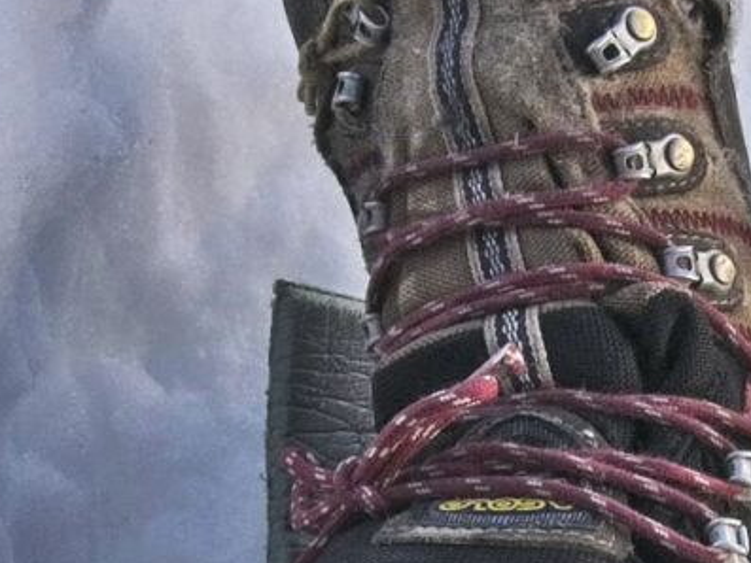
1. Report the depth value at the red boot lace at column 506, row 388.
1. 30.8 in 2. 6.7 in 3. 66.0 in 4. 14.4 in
1
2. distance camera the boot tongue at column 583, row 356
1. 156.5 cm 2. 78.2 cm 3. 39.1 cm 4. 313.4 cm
2
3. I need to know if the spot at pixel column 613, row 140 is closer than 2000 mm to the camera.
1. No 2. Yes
2
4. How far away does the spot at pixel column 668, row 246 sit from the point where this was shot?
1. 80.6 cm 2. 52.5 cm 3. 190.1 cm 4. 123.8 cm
1
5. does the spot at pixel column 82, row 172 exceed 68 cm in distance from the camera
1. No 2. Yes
2
